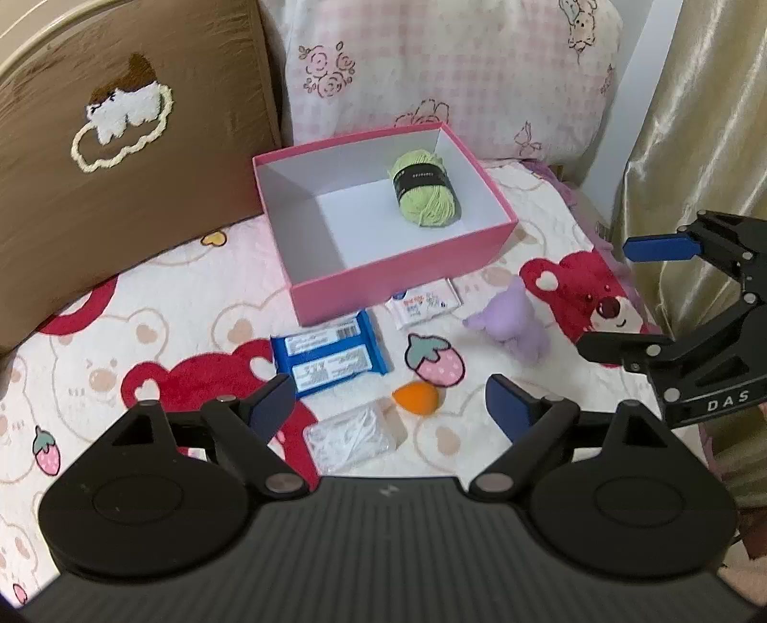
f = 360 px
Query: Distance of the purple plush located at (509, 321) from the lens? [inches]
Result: Around 17.2 inches.
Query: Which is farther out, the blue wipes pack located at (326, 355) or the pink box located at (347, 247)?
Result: The pink box.
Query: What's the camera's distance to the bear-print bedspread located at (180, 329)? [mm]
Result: Around 413 millimeters.
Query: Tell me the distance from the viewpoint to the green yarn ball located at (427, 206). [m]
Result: Around 0.486 meters.
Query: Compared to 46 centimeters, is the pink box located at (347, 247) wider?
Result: Nope.
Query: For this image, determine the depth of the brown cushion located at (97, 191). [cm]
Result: Around 32.4 centimeters.
